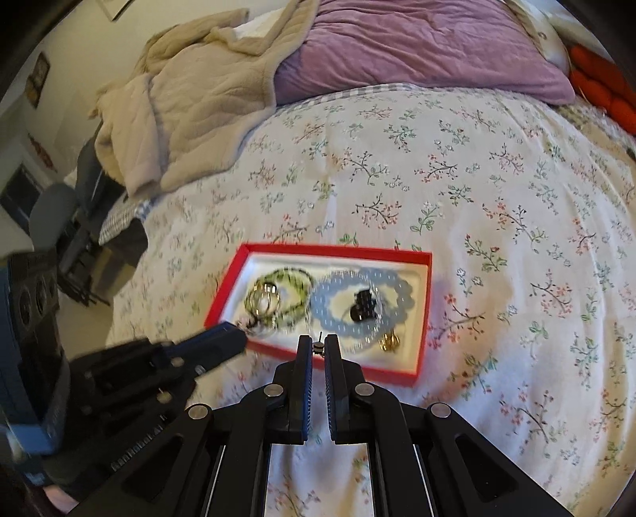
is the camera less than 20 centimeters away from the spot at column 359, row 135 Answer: No.
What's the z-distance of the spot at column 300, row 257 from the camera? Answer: 22.3 centimeters.
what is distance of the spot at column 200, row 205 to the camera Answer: 44.0 centimeters.
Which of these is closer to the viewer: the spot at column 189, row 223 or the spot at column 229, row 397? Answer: The spot at column 229, row 397.
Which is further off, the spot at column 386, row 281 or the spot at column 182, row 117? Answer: The spot at column 182, row 117.
